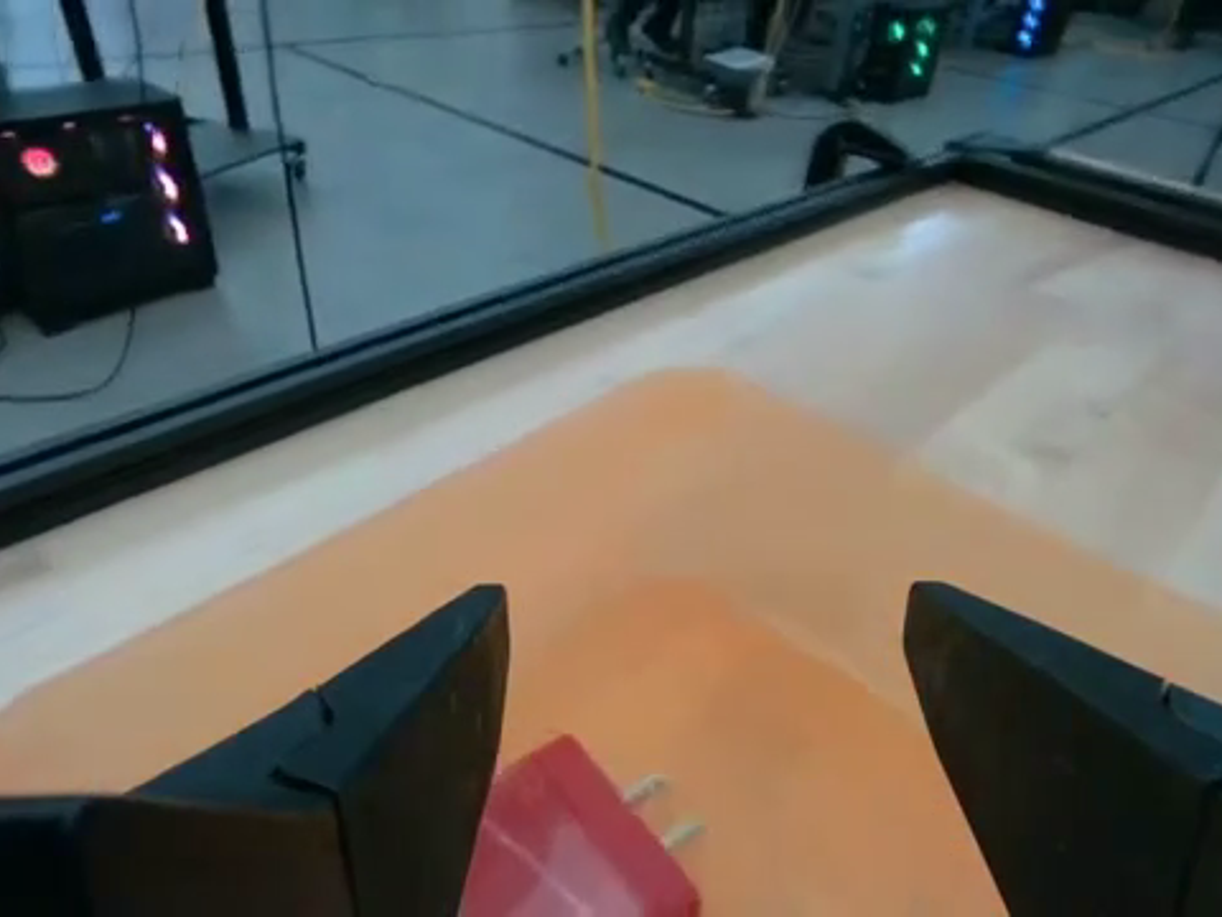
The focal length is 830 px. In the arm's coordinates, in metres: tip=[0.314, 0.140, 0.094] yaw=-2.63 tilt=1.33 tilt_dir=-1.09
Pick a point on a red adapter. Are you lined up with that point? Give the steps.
Red adapter: pixel (571, 834)
Spot straight below the gripper: (643, 893)
Error right in the image ≈ -0.014 m
Error up in the image ≈ 0.010 m
Image right, in the arm's axes = (cos(yaw), sin(yaw)) = (cos(-2.63), sin(-2.63)) = (-0.872, -0.490)
Image up, in the arm's axes = (-sin(yaw), cos(yaw)) = (0.490, -0.872)
Move = error right * image right + error up * image up = -0.014 * (-0.872, -0.490) + 0.010 * (0.490, -0.872) = (0.017, -0.002) m
Target = tip + move = (0.314, 0.140) + (0.017, -0.002) = (0.331, 0.138) m
Length of the move = sqrt(0.017^2 + (-0.002)^2) = 0.017 m
Lined up (within 0.02 m)? 0.017 < 0.02, so yes
